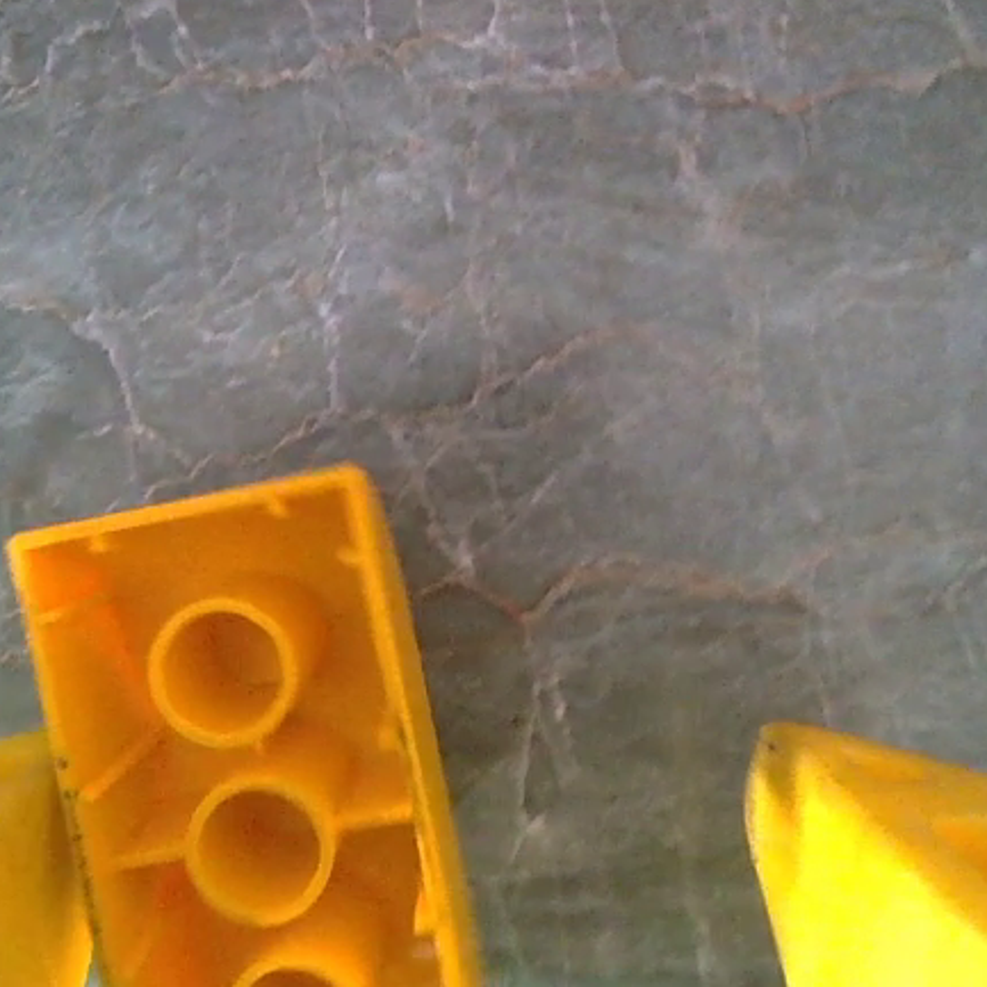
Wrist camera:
Operator question: how far should I jog the arm left/right and up/down to center on the yellow lego at (240, 737)? 0.7 in to the left / 0.5 in up.
